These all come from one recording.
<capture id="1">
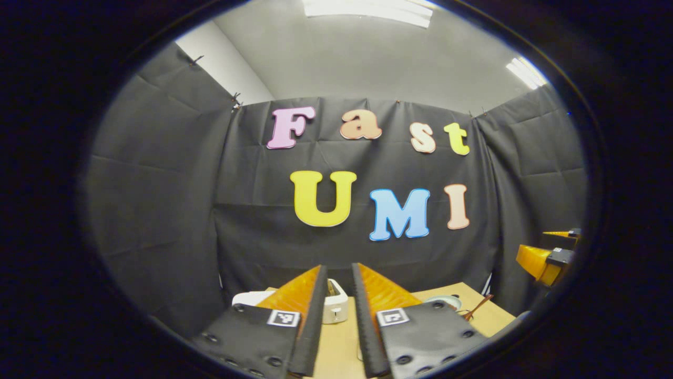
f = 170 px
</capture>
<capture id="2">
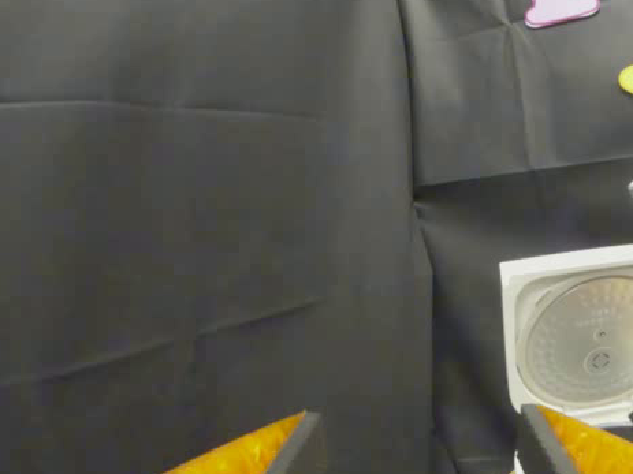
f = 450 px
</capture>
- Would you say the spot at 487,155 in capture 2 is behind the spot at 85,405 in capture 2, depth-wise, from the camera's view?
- yes
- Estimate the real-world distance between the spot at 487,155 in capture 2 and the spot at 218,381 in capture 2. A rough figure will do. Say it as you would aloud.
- thirty-one inches
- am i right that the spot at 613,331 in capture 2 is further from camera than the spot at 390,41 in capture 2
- no
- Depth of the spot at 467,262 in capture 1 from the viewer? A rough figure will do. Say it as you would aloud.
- thirty-one inches
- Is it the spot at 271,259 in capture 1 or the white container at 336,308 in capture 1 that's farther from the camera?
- the spot at 271,259 in capture 1
